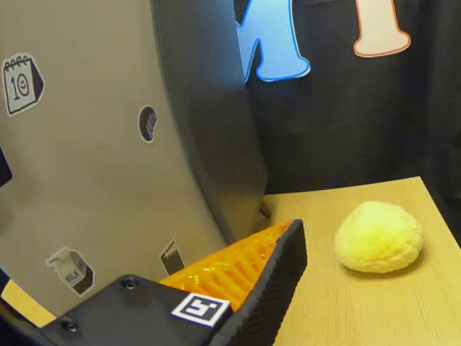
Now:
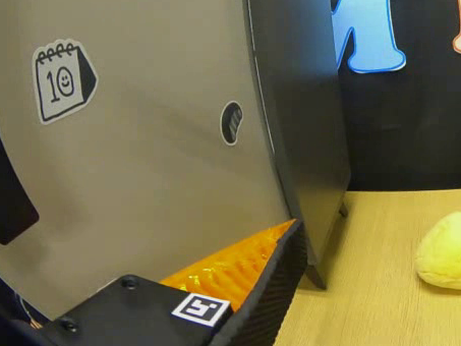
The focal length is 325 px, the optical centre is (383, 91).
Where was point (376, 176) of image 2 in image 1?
[290, 175]
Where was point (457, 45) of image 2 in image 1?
[357, 49]
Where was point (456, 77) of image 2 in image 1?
[358, 79]
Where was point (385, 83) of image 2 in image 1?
[291, 90]
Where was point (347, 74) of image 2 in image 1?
[255, 83]
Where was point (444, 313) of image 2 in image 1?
[372, 298]
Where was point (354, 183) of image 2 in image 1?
[271, 184]
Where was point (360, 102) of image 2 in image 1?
[269, 108]
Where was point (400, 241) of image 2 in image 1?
[321, 232]
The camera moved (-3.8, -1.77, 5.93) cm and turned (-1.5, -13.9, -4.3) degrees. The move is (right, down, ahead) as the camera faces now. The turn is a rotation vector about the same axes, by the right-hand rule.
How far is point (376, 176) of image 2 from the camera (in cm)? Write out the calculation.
Same point in image 1: (290, 175)
Lens distortion: too large to triangulate
Depth by eye ≈ 93.6 cm
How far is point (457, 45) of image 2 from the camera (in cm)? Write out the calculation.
Same point in image 1: (357, 49)
Lens distortion: too large to triangulate
Depth by eye ≈ 82.9 cm
